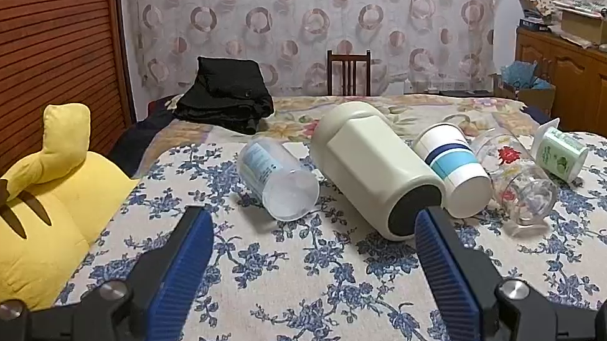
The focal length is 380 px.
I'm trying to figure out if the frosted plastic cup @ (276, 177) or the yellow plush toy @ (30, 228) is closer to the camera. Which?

frosted plastic cup

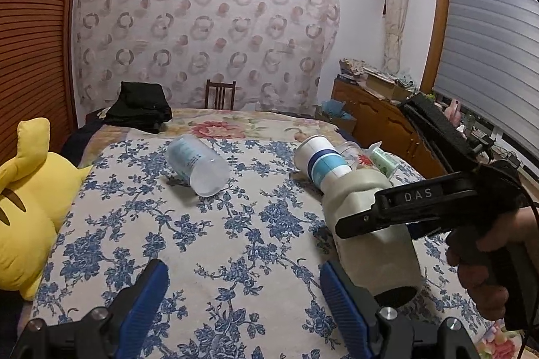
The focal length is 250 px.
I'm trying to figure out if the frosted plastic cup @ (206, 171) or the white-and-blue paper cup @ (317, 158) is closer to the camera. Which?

frosted plastic cup

